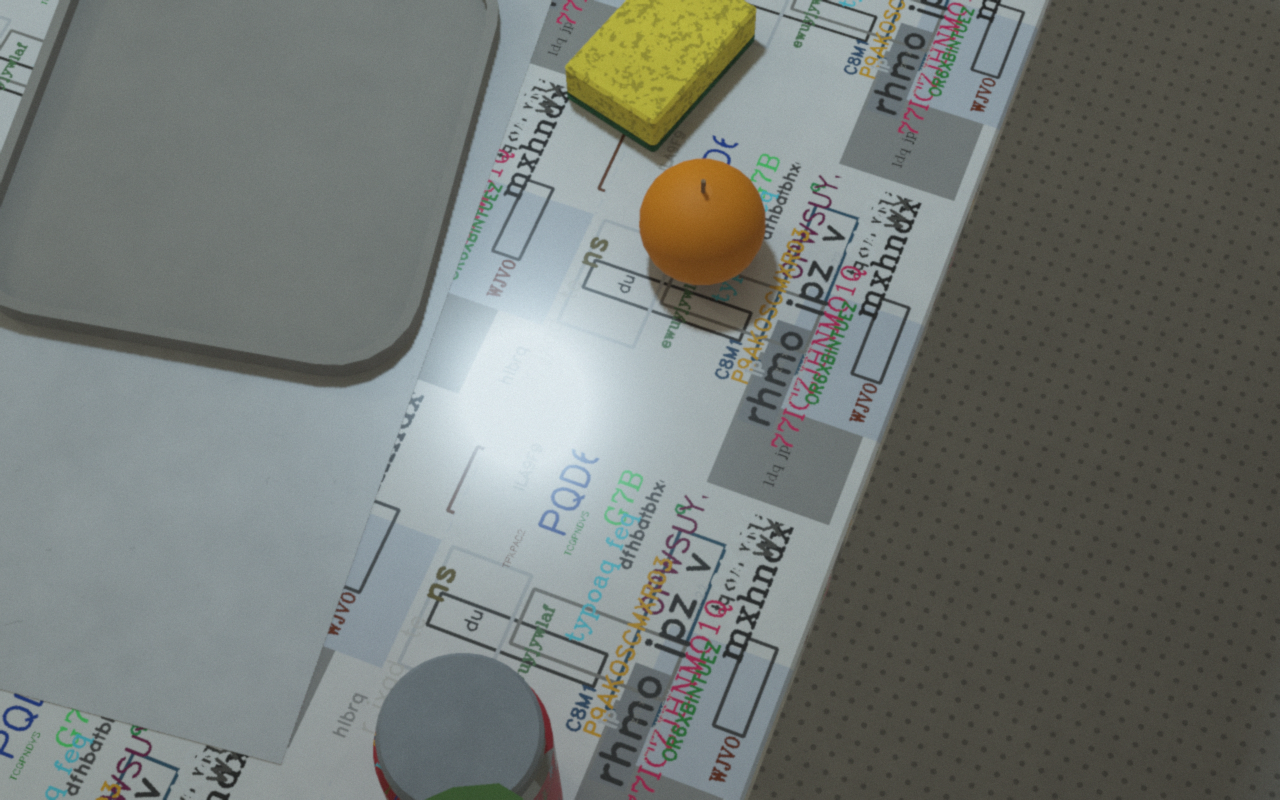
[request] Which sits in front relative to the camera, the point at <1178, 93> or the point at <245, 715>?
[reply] The point at <245, 715>.
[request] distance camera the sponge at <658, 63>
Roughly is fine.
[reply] 1.2 m.
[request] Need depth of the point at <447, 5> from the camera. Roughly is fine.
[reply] 1.2 m.
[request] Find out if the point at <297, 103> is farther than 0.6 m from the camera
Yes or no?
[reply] Yes.
